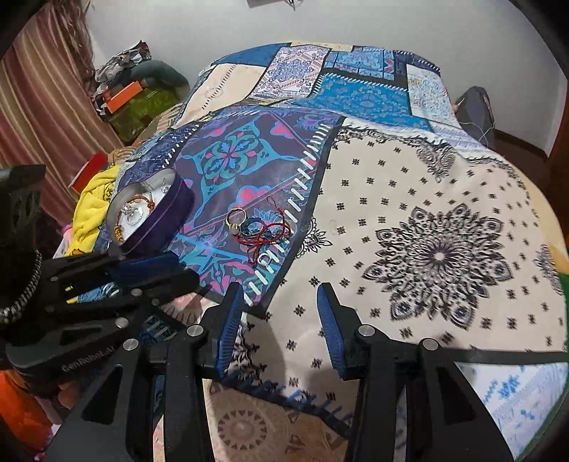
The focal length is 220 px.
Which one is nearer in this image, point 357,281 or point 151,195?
point 357,281

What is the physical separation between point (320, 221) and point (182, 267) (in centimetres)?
12.4

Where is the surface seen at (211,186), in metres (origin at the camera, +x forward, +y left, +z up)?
(0.219, 0.069, 0.052)

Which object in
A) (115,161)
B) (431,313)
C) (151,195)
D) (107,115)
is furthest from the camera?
(107,115)

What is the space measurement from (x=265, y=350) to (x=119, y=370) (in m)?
0.096

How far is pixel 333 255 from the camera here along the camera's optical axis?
0.531 ft

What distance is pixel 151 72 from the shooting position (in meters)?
1.052

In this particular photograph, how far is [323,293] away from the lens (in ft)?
0.353

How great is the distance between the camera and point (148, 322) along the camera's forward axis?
149mm

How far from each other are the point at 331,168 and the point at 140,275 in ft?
0.604

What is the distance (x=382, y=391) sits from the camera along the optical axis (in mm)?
45

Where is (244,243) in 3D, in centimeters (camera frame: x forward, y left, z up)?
(18.0, 2.8, -0.7)

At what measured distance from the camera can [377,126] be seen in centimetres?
21.3

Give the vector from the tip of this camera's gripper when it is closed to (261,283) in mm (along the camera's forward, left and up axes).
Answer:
(24, 13, 2)

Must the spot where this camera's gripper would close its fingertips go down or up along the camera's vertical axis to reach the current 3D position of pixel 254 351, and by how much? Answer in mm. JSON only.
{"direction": "down", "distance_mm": 38}

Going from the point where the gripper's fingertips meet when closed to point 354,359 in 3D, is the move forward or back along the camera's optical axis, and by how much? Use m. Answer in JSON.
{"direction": "back", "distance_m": 0.066}

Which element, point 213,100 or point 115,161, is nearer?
point 213,100

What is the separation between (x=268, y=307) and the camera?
0.140m

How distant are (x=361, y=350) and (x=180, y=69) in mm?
1937

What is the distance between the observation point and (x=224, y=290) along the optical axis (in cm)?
15.6

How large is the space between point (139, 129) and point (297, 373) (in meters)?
1.788

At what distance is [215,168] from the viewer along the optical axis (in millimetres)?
230

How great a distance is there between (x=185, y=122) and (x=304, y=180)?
1.479ft

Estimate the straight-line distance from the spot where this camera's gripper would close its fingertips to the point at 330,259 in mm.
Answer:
52

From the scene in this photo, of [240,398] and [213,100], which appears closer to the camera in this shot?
[240,398]

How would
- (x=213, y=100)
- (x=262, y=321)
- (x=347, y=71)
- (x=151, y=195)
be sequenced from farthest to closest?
(x=213, y=100)
(x=347, y=71)
(x=151, y=195)
(x=262, y=321)

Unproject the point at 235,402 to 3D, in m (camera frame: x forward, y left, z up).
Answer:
(0.104, 0.026, -0.103)
